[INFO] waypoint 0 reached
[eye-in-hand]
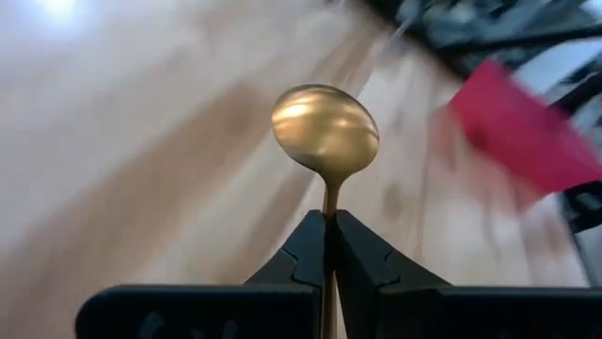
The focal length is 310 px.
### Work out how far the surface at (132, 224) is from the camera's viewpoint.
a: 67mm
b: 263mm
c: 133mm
c

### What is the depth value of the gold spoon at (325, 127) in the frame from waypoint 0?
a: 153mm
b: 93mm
b

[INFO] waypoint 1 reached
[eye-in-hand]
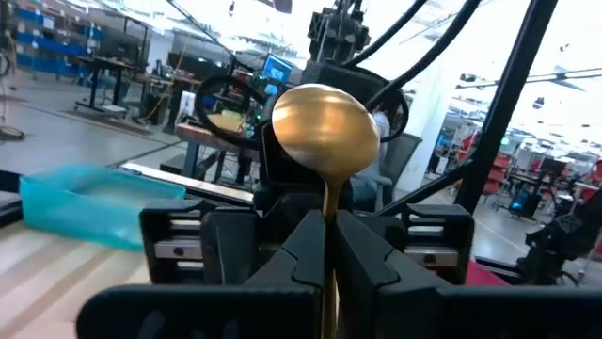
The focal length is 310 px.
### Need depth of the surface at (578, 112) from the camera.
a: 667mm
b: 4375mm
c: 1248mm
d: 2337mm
b

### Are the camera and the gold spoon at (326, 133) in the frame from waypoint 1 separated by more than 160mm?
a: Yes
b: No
b

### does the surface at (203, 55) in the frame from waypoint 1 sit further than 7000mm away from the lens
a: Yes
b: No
b

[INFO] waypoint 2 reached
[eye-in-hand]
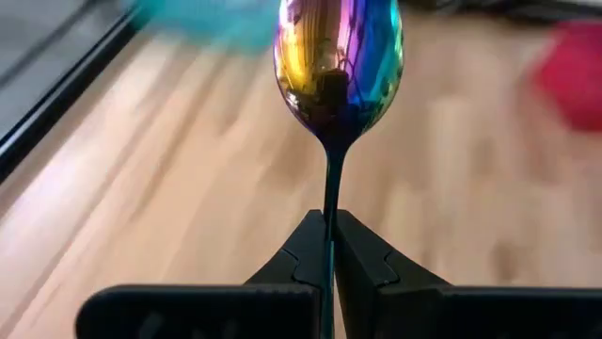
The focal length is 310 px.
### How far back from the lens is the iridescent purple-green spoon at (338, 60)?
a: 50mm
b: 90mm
b

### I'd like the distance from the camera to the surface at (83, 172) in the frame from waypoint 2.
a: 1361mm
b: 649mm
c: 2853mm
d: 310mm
d

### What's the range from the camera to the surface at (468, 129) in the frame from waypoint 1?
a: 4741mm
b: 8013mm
a

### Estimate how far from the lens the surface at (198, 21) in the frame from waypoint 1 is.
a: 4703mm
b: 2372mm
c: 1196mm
a

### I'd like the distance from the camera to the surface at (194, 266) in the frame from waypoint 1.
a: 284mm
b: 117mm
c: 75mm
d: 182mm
d

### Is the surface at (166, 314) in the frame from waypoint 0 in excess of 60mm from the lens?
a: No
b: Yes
a

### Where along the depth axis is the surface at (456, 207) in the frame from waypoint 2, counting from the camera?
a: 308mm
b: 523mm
a

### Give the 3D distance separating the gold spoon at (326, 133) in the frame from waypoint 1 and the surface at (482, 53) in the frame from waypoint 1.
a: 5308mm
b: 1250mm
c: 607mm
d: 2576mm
a

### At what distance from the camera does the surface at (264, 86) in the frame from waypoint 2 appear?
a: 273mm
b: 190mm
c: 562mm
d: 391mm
d

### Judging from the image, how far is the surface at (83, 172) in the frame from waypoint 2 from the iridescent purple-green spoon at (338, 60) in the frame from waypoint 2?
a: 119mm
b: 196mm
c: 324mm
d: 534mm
c

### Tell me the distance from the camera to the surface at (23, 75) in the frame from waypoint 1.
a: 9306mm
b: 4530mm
b

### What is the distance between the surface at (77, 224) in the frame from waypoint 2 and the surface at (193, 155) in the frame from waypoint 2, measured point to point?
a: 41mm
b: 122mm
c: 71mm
b

